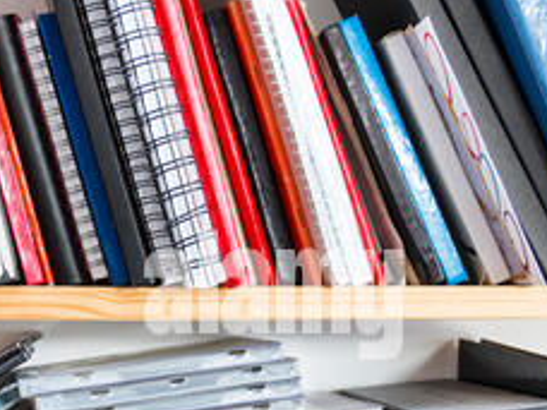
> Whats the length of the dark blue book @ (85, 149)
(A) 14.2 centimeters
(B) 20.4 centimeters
(B)
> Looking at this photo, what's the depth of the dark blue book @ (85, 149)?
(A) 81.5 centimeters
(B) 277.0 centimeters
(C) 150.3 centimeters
(A)
